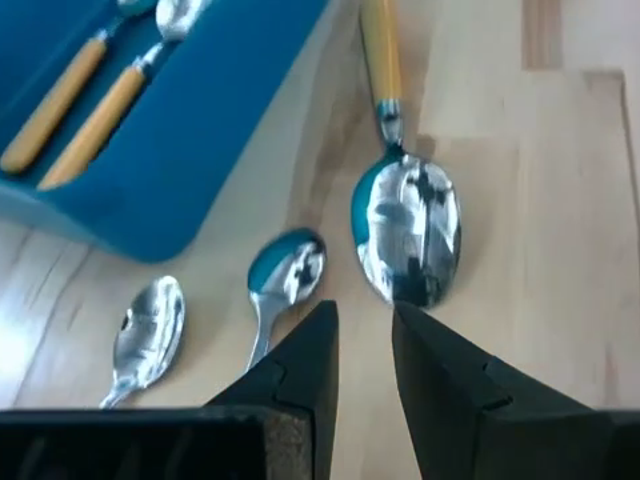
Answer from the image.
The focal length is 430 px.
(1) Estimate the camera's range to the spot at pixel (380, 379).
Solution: About 0.149 m.
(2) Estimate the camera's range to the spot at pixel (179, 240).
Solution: About 0.185 m.
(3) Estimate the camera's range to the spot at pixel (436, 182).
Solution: About 0.168 m.
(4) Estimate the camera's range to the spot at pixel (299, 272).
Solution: About 0.170 m.
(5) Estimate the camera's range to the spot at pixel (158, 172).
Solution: About 0.158 m.
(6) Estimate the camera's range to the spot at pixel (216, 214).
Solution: About 0.198 m.
